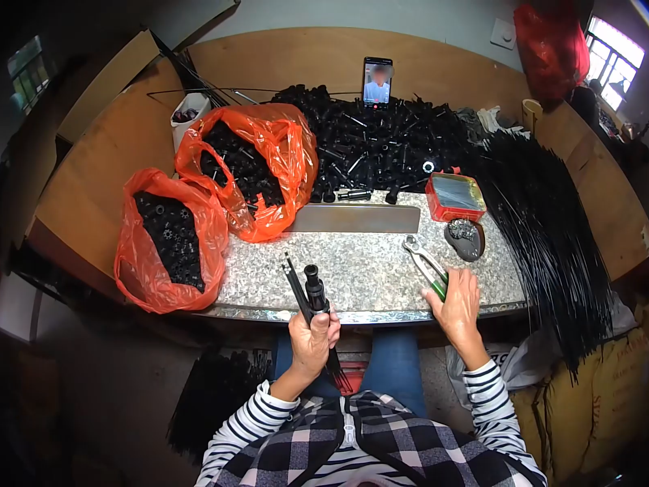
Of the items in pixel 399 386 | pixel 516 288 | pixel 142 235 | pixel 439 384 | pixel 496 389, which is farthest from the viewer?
pixel 439 384

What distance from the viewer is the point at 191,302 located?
0.363 m

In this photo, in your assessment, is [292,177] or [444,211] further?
[444,211]

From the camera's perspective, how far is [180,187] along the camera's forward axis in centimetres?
37.1

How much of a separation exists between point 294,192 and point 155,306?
0.320m

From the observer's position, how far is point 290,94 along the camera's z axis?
1.821 ft

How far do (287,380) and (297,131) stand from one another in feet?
1.309

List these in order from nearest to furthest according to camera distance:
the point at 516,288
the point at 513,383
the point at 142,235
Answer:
the point at 142,235
the point at 516,288
the point at 513,383

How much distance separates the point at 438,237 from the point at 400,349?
0.287 m

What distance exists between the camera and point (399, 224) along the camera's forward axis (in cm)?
46.2

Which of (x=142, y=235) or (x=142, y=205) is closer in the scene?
(x=142, y=235)

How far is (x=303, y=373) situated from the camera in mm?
283

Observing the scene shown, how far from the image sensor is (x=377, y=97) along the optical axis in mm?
576

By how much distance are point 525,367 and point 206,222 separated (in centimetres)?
114.5

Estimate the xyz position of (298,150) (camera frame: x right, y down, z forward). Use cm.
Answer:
(-4.8, -16.3, 41.9)

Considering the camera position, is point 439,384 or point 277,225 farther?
point 439,384

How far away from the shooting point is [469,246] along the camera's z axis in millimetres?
449

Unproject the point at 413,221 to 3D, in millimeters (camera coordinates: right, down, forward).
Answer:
(172, -42, 461)

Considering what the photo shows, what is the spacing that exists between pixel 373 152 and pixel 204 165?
0.368 metres

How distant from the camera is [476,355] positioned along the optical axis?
0.298m

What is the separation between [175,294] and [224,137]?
0.323 m

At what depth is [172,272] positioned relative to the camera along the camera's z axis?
39.4cm

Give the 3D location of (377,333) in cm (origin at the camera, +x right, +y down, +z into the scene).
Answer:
(13.4, 23.2, 60.0)
